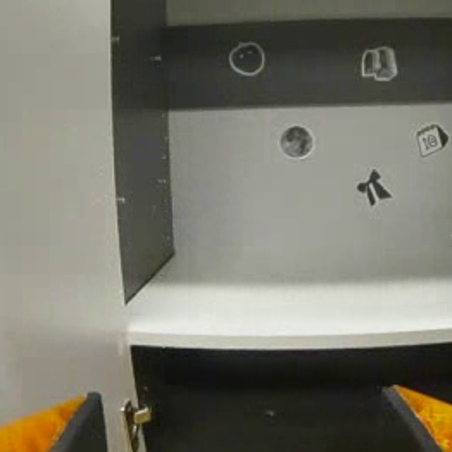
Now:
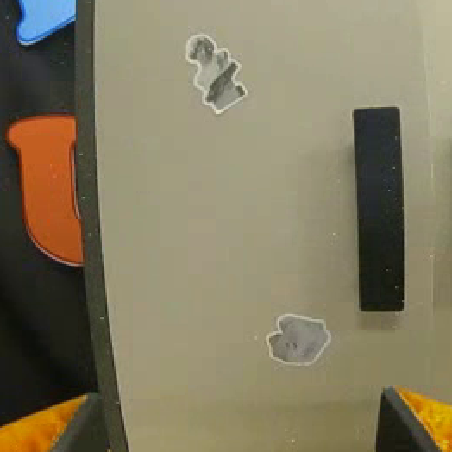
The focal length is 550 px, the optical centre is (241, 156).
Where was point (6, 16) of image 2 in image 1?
out of view
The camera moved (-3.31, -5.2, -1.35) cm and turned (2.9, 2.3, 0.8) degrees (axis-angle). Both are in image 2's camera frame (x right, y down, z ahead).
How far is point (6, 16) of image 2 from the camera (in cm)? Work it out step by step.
In image 1: out of view, so can't triangulate
Estimated depth: about 105.0 cm
